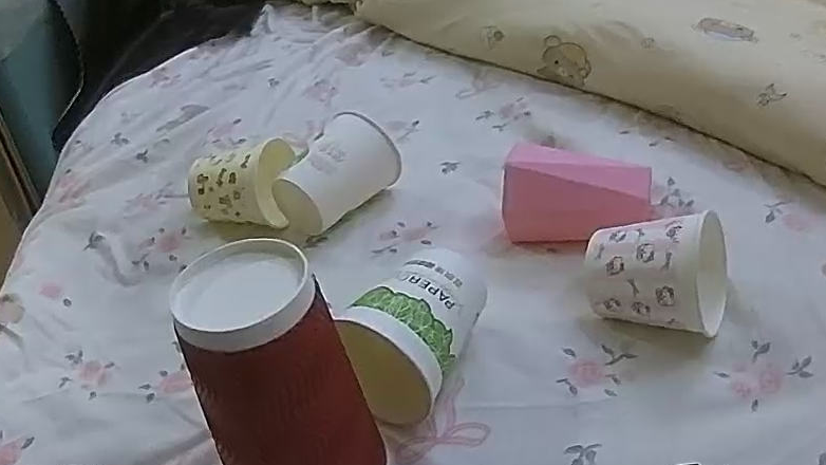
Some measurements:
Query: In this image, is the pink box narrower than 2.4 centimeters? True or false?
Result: False.
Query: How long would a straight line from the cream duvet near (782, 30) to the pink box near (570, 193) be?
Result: Best guess: 29 centimeters.
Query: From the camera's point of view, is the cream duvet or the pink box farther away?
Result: The farther one is the cream duvet.
